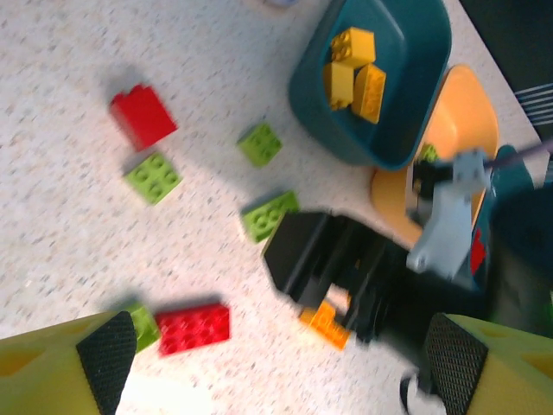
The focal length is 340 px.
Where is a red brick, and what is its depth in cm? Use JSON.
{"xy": [143, 115], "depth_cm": 25.2}
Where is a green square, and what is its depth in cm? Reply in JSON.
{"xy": [153, 177], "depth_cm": 26.7}
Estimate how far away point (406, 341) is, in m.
0.179
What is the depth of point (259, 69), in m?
0.345
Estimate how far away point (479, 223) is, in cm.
56.7
